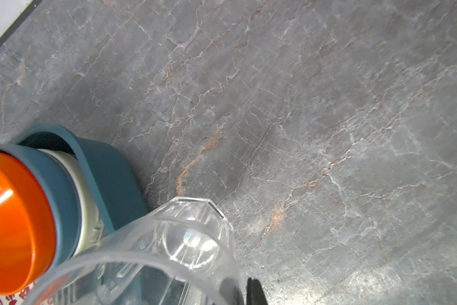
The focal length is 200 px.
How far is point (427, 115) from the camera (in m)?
0.166
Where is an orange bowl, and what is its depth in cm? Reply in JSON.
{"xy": [6, 227], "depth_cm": 18.6}
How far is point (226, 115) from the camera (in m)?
0.210
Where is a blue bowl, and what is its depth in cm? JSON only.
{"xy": [54, 180], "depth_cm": 16.3}
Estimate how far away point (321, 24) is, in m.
0.183
